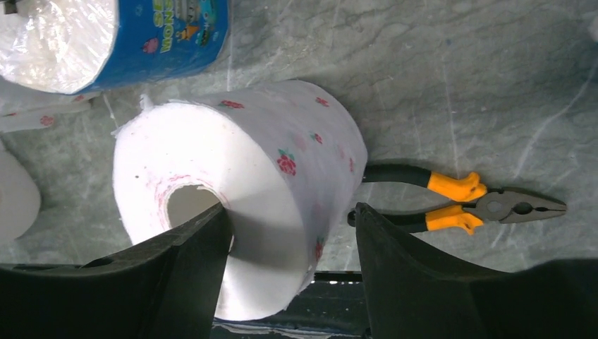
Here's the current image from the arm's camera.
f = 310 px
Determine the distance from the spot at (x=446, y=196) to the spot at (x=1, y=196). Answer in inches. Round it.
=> 17 in
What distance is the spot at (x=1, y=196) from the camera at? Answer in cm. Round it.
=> 32 cm
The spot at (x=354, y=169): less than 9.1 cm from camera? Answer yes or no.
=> no
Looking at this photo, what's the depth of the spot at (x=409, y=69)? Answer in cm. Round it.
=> 20 cm
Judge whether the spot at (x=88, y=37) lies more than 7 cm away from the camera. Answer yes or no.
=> yes
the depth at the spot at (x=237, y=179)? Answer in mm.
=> 123 mm
